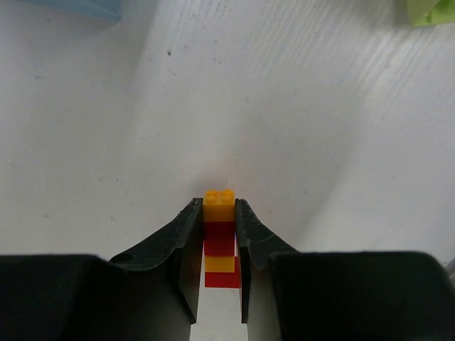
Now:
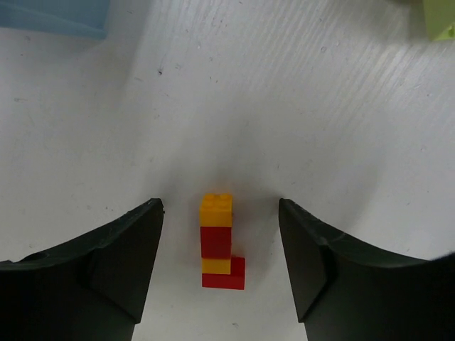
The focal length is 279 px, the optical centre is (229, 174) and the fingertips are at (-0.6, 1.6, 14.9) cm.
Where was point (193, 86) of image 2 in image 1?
[198, 66]
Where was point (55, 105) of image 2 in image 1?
[73, 83]
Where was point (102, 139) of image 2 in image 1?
[116, 117]
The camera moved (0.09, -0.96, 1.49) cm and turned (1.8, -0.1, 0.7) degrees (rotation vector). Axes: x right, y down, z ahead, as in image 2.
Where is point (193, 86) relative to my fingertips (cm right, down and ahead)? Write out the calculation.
In image 1: (198, 66)
Lens distortion: small
Corrected for the turn = (198, 66) rotated by (-1.8, 0.1, -0.7) degrees = (198, 76)
Shift in y = 76 - 86 = -10 px
Pixels from centre = 76 - 174 = -98 px
Depth = (focal length * move down - pixels from centre * move ahead) / shift = (279 * (-0.96) - (-98) * 1.49) / (-10) = (-267.84 - (-146.02)) / (-10) = -121.82 / (-10) = 12.2 cm
Right of the camera = (x - centre x) * depth / focal length = (193 - 229) * 12.2 / 279 = -1.6 cm
Down from the camera = (y - centre y) * depth / focal length = (86 - 174) * 12.2 / 279 = -3.8 cm
Offset = (right, down, depth) - fingertips = (-1.6, -3.8, 12.2) - (-0.6, 1.6, 14.9) = (-1.0, -5.4, -2.7) cm
Would the fingertips close on that exact spot? no
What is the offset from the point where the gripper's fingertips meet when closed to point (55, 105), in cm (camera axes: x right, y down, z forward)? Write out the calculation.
In image 1: (73, 83)
Lens distortion: small
Corrected for the turn = (73, 83) rotated by (-1.8, 0.1, -0.7) degrees = (74, 95)
Shift in x = 74 - 55 = 19 px
Pixels from centre = 74 - 229 = -155 px
Depth = (focal length * move right - pixels from centre * move ahead) / shift = (279 * 0.09 - (-155) * 1.49) / 19 = (25.11 - (-230.95)) / 19 = 256.06 / 19 = 13.5 cm
Right of the camera = (x - centre x) * depth / focal length = (55 - 229) * 13.5 / 279 = -8.4 cm
Down from the camera = (y - centre y) * depth / focal length = (105 - 174) * 13.5 / 279 = -3.3 cm
Offset = (right, down, depth) - fingertips = (-8.4, -3.3, 13.5) - (-0.6, 1.6, 14.9) = (-7.8, -4.9, -1.4) cm
Would the fingertips close on that exact spot? no
